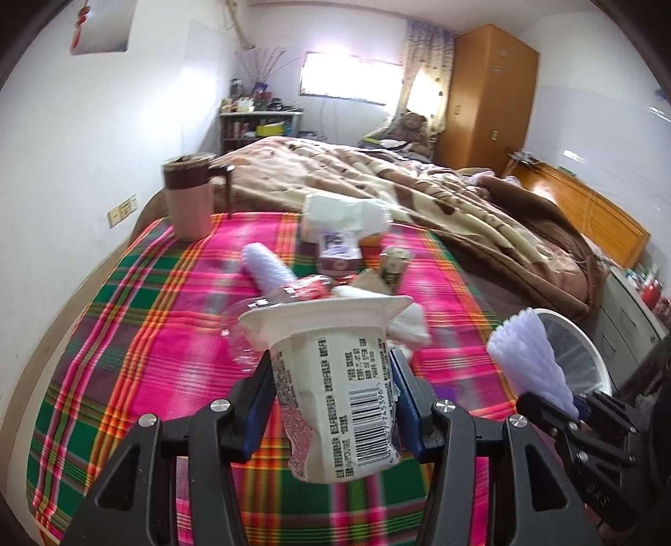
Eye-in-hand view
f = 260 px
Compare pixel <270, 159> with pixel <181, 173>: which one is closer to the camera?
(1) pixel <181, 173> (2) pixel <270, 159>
1
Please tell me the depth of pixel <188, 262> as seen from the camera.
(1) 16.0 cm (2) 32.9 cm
2
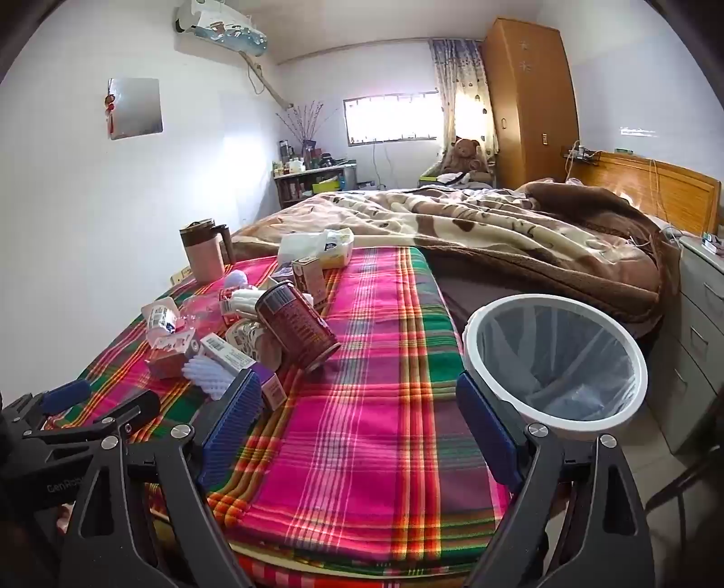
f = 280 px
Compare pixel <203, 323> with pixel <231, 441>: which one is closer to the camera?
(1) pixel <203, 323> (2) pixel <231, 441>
2
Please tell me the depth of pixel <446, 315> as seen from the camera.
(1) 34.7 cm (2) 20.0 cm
1
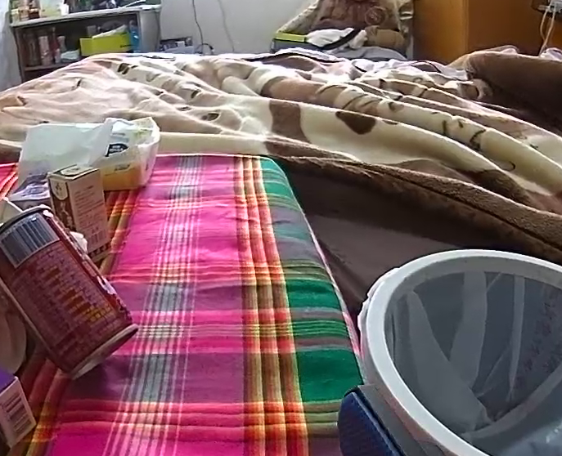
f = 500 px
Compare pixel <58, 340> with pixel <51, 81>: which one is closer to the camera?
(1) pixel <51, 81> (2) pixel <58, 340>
2
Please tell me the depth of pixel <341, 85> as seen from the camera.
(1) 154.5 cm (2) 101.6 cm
2
